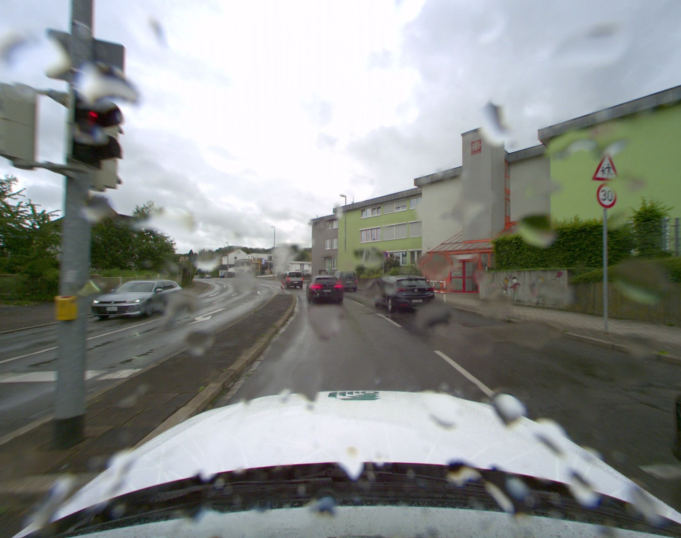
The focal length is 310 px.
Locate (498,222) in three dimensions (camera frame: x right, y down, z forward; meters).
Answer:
(11.69, -3.41, 22.67)

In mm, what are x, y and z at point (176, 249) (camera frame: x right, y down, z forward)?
(-16145, -1903, 31233)

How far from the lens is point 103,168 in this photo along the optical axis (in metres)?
2.75

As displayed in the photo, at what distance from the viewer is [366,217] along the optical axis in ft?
135

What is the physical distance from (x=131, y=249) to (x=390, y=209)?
2739cm

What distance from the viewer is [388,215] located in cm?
3831

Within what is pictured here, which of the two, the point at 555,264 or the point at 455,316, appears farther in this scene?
the point at 555,264

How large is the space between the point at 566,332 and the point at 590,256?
18.8ft

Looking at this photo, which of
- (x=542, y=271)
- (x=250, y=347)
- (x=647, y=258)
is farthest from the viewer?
(x=542, y=271)

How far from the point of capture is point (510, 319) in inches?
353

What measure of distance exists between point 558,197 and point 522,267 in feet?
32.9

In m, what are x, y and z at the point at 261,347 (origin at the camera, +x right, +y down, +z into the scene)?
(-1.58, 1.55, 6.28)

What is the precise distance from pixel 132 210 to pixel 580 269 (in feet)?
114

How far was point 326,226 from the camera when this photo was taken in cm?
5170

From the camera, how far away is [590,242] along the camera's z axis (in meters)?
10.9

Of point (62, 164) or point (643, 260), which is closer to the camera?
point (62, 164)

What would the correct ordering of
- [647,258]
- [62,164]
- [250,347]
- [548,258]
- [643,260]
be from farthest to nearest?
1. [548,258]
2. [647,258]
3. [643,260]
4. [250,347]
5. [62,164]

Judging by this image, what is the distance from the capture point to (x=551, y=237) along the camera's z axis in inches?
488

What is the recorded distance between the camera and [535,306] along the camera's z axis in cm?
1190

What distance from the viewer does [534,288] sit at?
483 inches

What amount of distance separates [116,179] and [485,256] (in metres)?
21.5

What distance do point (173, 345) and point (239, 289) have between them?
2606cm

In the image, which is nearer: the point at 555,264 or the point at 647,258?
the point at 647,258
